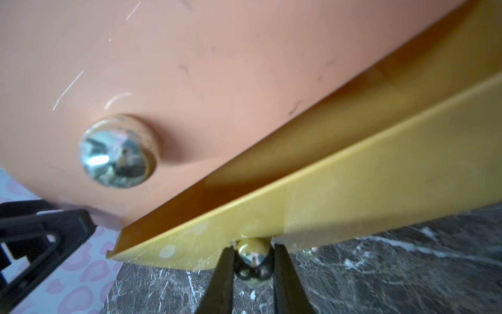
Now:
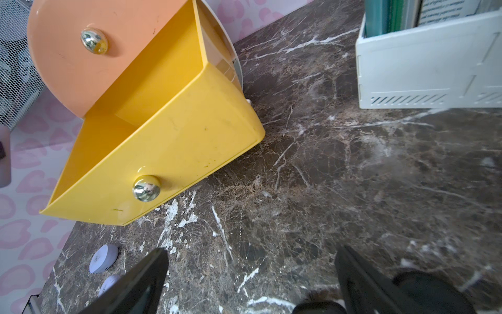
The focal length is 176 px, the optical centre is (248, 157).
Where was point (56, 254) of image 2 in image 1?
[112, 276]
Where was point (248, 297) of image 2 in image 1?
out of view
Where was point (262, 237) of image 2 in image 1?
out of view
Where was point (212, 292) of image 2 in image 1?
out of view
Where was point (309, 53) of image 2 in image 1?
out of view
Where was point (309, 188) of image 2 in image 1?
out of view
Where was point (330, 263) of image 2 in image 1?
out of view
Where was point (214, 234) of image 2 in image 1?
out of view
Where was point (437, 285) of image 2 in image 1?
out of view
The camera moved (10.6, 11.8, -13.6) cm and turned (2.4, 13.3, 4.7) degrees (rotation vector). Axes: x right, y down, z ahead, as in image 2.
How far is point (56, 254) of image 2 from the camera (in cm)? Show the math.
Same point in image 1: (112, 276)
Lens distortion: small, but non-square pixels can throw off triangulation
Depth ≈ 55.9 cm
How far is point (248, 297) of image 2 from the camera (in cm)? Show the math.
Same point in image 1: out of view, so can't triangulate
Depth ≈ 20.5 cm
